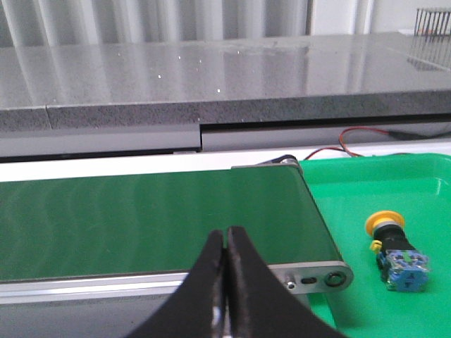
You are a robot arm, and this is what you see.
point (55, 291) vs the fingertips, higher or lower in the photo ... Lower
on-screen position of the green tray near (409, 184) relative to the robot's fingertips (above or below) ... Above
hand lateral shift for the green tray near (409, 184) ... Right 24.2 centimetres
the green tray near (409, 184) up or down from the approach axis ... Down
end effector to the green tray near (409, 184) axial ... 32.8 centimetres
